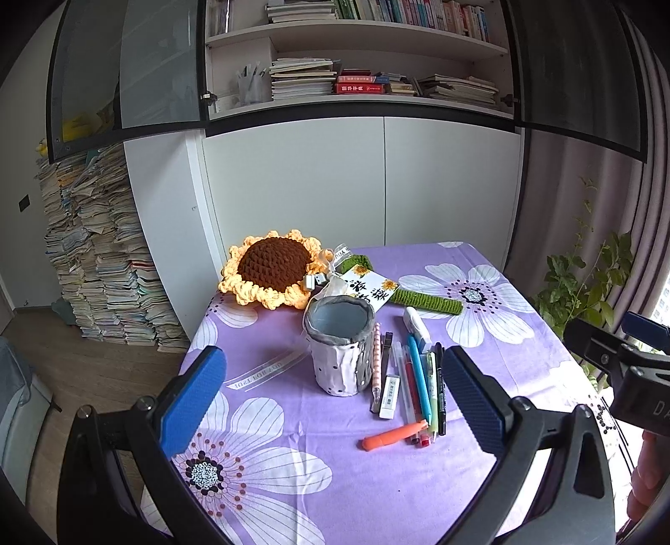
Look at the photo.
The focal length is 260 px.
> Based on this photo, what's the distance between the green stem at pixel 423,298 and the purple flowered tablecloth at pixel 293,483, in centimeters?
31.4cm
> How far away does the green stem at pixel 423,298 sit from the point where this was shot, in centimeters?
38.6cm
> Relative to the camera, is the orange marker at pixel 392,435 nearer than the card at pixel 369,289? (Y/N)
Y
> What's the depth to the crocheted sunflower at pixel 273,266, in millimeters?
411mm
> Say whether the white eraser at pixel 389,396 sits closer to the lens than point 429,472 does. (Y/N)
N
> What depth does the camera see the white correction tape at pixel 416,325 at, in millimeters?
335mm
